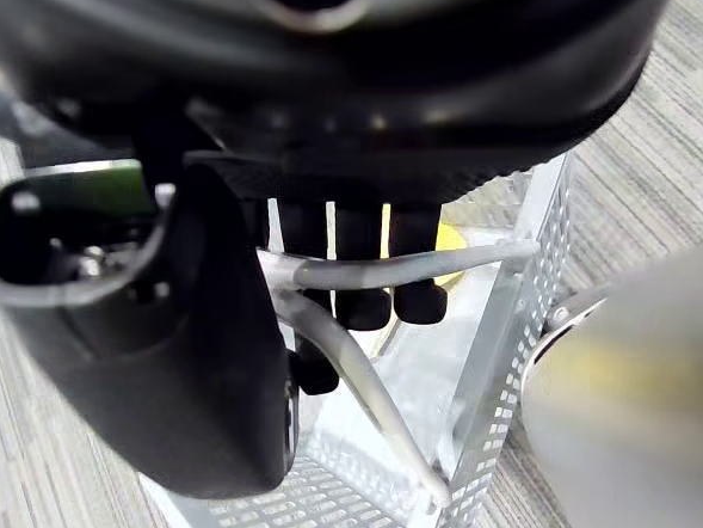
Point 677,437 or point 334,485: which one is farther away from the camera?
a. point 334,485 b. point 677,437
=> a.
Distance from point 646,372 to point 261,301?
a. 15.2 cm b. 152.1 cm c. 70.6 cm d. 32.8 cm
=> a.
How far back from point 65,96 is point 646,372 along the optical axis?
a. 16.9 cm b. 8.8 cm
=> b.
